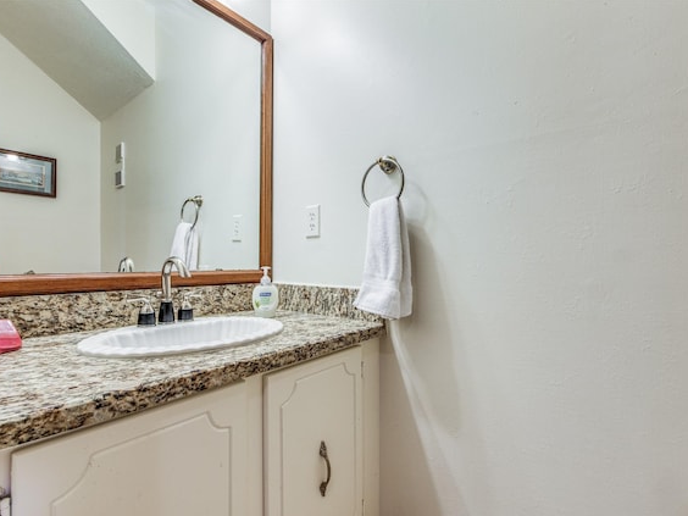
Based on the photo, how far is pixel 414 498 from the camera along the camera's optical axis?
950mm

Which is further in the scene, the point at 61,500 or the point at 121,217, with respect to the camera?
the point at 121,217

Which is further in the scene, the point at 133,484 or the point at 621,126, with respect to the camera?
the point at 621,126

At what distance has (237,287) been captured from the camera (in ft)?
4.16

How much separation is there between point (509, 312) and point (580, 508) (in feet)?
1.40

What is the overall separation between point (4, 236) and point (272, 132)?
2.89 feet

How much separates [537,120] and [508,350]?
0.54 metres

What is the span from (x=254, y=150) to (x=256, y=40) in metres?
0.46

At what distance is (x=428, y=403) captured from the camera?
920 millimetres

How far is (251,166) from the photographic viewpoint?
1389mm

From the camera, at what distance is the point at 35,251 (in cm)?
91

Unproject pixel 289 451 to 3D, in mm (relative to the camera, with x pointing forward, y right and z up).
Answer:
(757, -119, -431)

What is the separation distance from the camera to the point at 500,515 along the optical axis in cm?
80

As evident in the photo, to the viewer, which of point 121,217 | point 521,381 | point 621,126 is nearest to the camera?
point 621,126

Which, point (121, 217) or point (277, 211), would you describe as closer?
point (121, 217)

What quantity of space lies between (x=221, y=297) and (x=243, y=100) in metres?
0.79

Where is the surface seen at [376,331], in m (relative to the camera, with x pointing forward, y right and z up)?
(0.98, 0.10, -0.21)

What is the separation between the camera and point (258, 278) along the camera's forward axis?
1337 mm

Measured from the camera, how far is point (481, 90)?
833mm

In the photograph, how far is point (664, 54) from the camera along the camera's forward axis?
61 centimetres

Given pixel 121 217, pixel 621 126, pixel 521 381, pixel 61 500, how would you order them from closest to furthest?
pixel 61 500, pixel 621 126, pixel 521 381, pixel 121 217

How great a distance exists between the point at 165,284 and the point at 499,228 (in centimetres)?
91

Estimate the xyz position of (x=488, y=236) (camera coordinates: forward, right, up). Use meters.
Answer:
(0.82, 0.36, 0.05)
